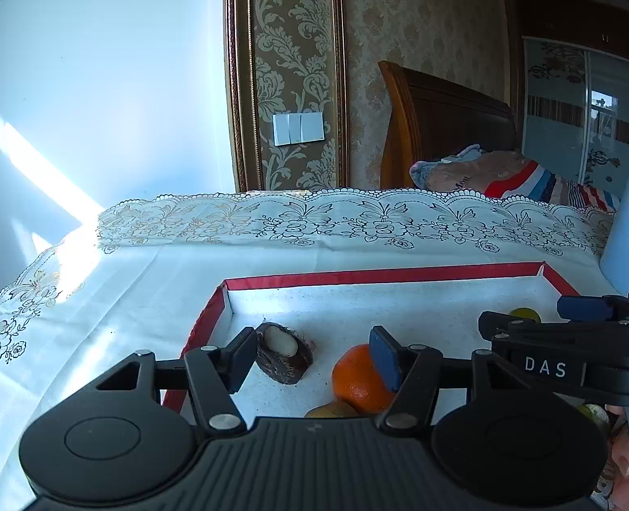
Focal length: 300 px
How far back from the lens is pixel (333, 464)?
Answer: Around 47 mm.
how far away is the pale seed near (281, 340) from the camera in this shot
Answer: Around 172 mm.
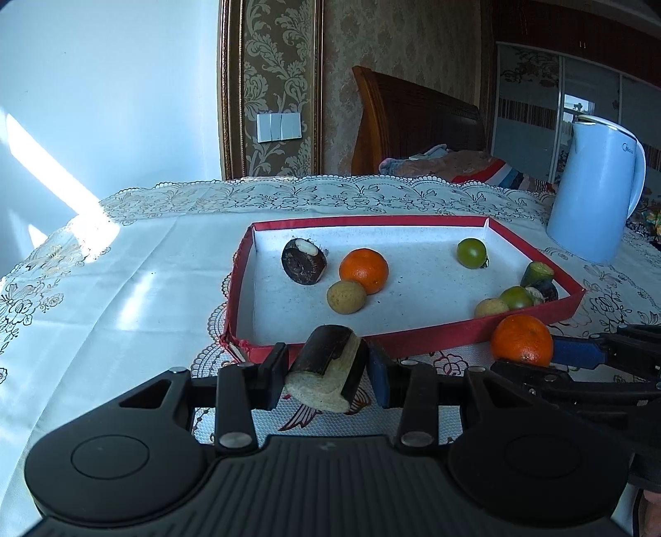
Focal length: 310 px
How far back from the lens is the small tan fruit near (346, 297)?
Answer: Around 241 mm.
how far away is pixel (546, 167) from the camera in this shot
Answer: Around 2778 mm.
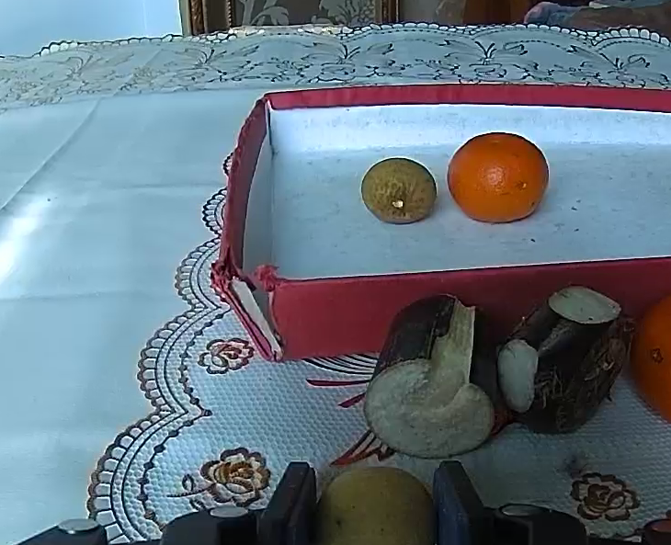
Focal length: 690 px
How far back from the lens is the red tray near (609, 278)?
Answer: Around 201 mm.
how far away is the small brownish fruit near (399, 190) from the camera in this shot
Answer: Around 282 mm.
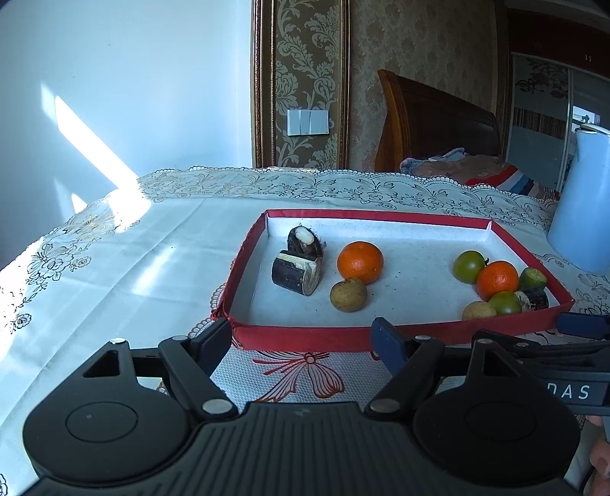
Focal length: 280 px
How far back from the lens is the brown longan near (348, 294)?
Answer: Around 225 mm.
how far away is the wooden bed headboard near (439, 122) from the camera in this shot
Answer: Around 1310 mm.
